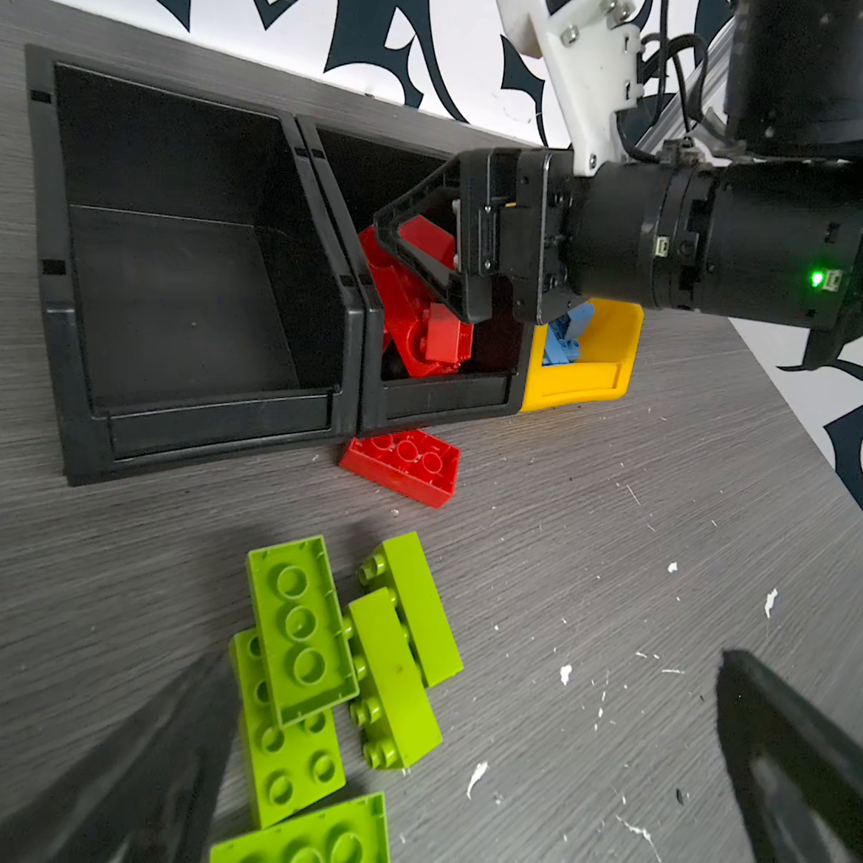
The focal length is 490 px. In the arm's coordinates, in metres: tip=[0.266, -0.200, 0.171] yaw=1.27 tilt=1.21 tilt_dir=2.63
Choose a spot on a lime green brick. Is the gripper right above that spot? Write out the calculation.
Lime green brick: pixel (396, 569)
Where the gripper would land: (289, 764)
Error right in the picture ~ 0.031 m
Error up in the picture ~ 0.071 m
Picture right, in the arm's axes = (cos(yaw), sin(yaw)) = (cos(1.27), sin(1.27)) = (0.296, 0.955)
Picture up, in the arm's axes = (-sin(yaw), cos(yaw)) = (-0.955, 0.296)
Move = error right * picture right + error up * picture up = 0.031 * (0.296, 0.955) + 0.071 * (-0.955, 0.296) = (-0.059, 0.051) m
Target = tip + move = (0.266, -0.200) + (-0.059, 0.051) = (0.207, -0.149) m
Distance to move = sqrt((-0.059)**2 + 0.051**2) = 0.078 m
Lined up (within 0.02 m)? 0.078 >= 0.02, so no
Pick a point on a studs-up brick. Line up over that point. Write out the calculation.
Studs-up brick: pixel (292, 757)
Where the gripper would land: (289, 764)
Error right in the picture ~ 0.000 m
Error up in the picture ~ 0.002 m
Picture right, in the arm's axes = (cos(yaw), sin(yaw)) = (cos(1.27), sin(1.27)) = (0.296, 0.955)
Picture up, in the arm's axes = (-sin(yaw), cos(yaw)) = (-0.955, 0.296)
Move = error right * picture right + error up * picture up = 0.000 * (0.296, 0.955) + 0.002 * (-0.955, 0.296) = (-0.002, 0.001) m
Target = tip + move = (0.266, -0.200) + (-0.002, 0.001) = (0.264, -0.199) m
Distance to move = sqrt((-0.002)**2 + 0.001**2) = 0.002 m
Already lined up (within 0.02 m)? 0.002 < 0.02, so yes
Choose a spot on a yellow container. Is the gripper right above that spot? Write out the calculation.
Yellow container: pixel (597, 378)
Where the gripper would land: (289, 764)
Error right in the picture ~ 0.180 m
Error up in the picture ~ 0.238 m
Picture right, in the arm's axes = (cos(yaw), sin(yaw)) = (cos(1.27), sin(1.27)) = (0.296, 0.955)
Picture up, in the arm's axes = (-sin(yaw), cos(yaw)) = (-0.955, 0.296)
Move = error right * picture right + error up * picture up = 0.180 * (0.296, 0.955) + 0.238 * (-0.955, 0.296) = (-0.174, 0.242) m
Target = tip + move = (0.266, -0.200) + (-0.174, 0.242) = (0.092, 0.042) m
Distance to move = sqrt((-0.174)**2 + 0.242**2) = 0.298 m
Lined up (within 0.02 m)? 0.298 >= 0.02, so no
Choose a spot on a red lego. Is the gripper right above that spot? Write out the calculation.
Red lego: pixel (410, 461)
Where the gripper would land: (289, 764)
Error right in the picture ~ 0.037 m
Error up in the picture ~ 0.134 m
Picture right, in the arm's axes = (cos(yaw), sin(yaw)) = (cos(1.27), sin(1.27)) = (0.296, 0.955)
Picture up, in the arm's axes = (-sin(yaw), cos(yaw)) = (-0.955, 0.296)
Move = error right * picture right + error up * picture up = 0.037 * (0.296, 0.955) + 0.134 * (-0.955, 0.296) = (-0.117, 0.075) m
Target = tip + move = (0.266, -0.200) + (-0.117, 0.075) = (0.149, -0.125) m
Distance to move = sqrt((-0.117)**2 + 0.075**2) = 0.139 m
Lined up (within 0.02 m)? 0.139 >= 0.02, so no
